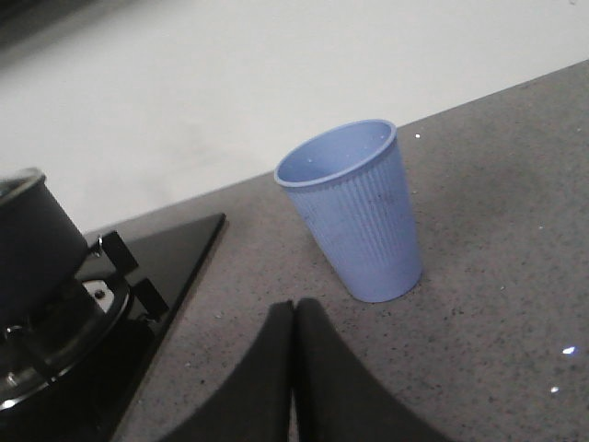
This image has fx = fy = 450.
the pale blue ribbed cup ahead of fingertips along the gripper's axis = 5 inches
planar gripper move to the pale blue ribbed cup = right by 1 inch, up by 0 inches
